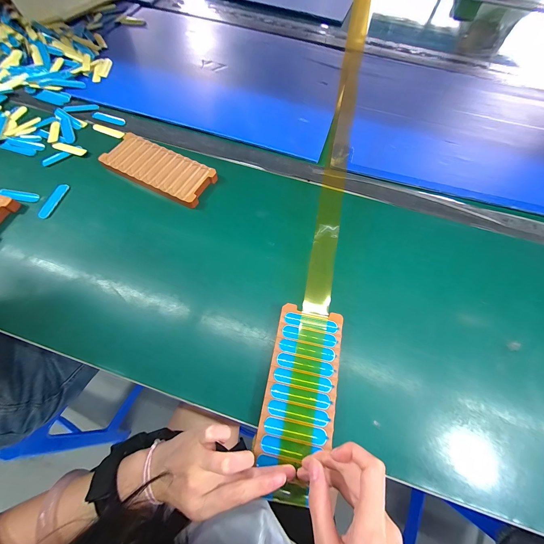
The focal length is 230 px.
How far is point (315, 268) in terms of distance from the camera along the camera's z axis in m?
0.287

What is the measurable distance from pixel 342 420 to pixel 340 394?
0.083ft

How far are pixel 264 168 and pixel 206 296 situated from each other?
233 mm

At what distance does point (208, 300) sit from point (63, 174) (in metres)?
0.352

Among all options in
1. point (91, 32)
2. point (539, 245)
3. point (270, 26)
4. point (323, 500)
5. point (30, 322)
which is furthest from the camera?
point (270, 26)

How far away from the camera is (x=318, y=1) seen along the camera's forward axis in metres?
1.085

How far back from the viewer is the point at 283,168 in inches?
15.37

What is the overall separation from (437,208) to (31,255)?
0.605m

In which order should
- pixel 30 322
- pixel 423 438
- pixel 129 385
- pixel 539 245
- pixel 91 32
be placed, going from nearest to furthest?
pixel 423 438
pixel 30 322
pixel 539 245
pixel 91 32
pixel 129 385

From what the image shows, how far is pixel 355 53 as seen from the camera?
36.8cm

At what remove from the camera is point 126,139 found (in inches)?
15.16

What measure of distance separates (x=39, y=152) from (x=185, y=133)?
246 millimetres

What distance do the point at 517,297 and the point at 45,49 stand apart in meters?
1.003

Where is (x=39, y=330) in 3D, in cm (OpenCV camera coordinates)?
(-29.1, 7.3, 29.1)

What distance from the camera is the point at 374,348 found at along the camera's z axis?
11.13 inches

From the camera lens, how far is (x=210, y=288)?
1.022 feet

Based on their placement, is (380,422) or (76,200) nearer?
(380,422)

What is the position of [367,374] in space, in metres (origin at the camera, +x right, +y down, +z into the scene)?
(0.111, 0.120, 0.273)

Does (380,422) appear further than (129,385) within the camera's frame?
No

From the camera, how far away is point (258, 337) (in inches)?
11.09

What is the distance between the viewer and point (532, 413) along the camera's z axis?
0.870 feet

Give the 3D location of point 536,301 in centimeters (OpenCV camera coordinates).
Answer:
(35.9, 4.0, 31.8)

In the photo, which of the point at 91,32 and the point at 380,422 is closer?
the point at 380,422
